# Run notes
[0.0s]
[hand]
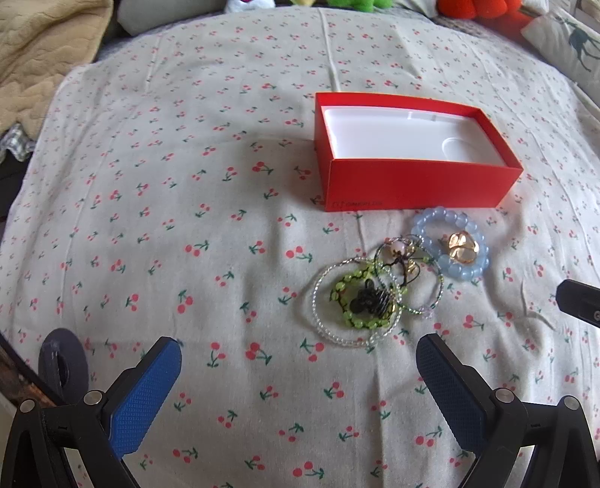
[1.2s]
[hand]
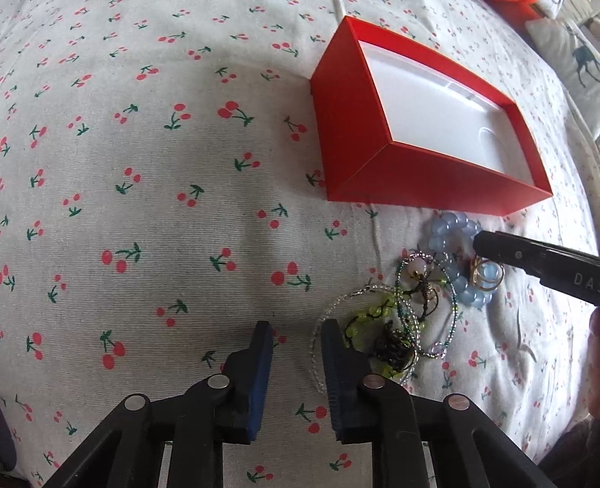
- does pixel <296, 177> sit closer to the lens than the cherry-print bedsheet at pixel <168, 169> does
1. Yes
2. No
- 2.
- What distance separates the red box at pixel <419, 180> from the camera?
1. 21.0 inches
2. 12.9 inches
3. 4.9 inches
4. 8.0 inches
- 3.
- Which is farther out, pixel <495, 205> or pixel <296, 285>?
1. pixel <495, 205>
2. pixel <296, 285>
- 1.
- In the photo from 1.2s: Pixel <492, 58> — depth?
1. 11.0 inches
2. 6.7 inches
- 1.
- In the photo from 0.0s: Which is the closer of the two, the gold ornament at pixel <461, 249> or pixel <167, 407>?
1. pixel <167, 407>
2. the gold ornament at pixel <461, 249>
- 1.
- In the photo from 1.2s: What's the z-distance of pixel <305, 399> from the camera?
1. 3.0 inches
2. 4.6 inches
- 2.
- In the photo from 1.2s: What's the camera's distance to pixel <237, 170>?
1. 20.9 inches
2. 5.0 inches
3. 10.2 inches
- 2.
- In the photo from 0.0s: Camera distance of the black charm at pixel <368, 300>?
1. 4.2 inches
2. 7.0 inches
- 2.
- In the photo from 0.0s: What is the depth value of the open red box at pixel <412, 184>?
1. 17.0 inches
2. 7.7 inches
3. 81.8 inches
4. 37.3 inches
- 2.
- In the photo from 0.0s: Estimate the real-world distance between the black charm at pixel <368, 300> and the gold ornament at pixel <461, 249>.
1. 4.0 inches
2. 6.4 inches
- 1.
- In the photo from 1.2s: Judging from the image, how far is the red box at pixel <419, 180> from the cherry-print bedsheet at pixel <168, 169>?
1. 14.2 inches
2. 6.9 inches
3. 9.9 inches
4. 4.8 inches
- 4.
